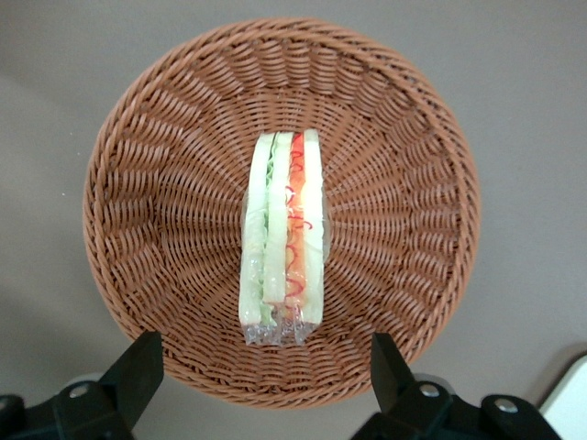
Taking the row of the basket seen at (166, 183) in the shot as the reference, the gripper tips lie below it.
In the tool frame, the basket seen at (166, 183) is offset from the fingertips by 9.5 centimetres left, 6.3 centimetres up and 14.7 centimetres forward.
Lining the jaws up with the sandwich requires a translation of 0.5 centimetres right and 3.4 centimetres up.
